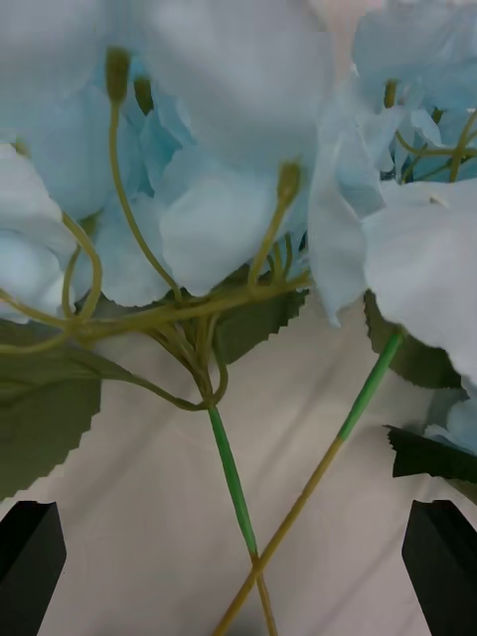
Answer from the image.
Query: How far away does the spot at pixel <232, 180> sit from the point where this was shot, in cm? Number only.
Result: 8.2
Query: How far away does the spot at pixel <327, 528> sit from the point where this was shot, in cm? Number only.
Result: 20.0
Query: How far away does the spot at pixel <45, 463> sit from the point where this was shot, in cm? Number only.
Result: 14.1
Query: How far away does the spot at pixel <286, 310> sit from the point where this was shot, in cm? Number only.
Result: 16.1
